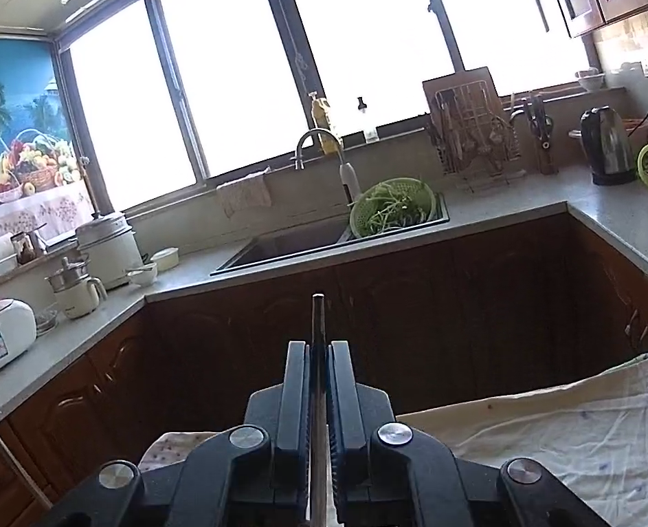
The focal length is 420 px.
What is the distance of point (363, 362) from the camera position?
1333mm

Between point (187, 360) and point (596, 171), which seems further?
point (187, 360)

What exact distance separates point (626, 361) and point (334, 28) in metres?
1.678

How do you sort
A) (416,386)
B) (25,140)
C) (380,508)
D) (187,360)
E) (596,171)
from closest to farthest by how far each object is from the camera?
1. (380,508)
2. (596,171)
3. (416,386)
4. (187,360)
5. (25,140)

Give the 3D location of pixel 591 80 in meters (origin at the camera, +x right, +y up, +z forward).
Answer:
(1.104, 0.732, 1.361)

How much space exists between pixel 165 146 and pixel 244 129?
458 millimetres

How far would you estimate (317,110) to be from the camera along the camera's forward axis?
1630 mm

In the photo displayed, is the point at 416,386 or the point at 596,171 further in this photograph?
the point at 416,386

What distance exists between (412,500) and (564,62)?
1.960 m

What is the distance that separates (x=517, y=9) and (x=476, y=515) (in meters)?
1.965

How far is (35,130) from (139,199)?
0.715 m

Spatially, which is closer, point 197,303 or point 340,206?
point 197,303

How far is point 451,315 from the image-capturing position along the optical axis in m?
1.217

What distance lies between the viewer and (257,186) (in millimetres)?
1765

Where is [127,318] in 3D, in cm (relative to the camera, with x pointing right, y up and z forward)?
(-66.9, -19.5, 132.9)

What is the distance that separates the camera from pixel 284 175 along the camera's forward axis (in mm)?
1735

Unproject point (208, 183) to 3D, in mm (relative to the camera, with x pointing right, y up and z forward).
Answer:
(-565, 390, 1997)

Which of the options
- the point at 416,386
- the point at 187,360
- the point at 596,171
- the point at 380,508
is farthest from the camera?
the point at 187,360

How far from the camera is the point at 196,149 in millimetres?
1983

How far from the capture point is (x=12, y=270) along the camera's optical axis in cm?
137.4

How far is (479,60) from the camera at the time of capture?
1577 millimetres

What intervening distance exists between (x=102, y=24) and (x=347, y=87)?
1.457 meters

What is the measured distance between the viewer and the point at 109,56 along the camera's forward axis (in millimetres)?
1908
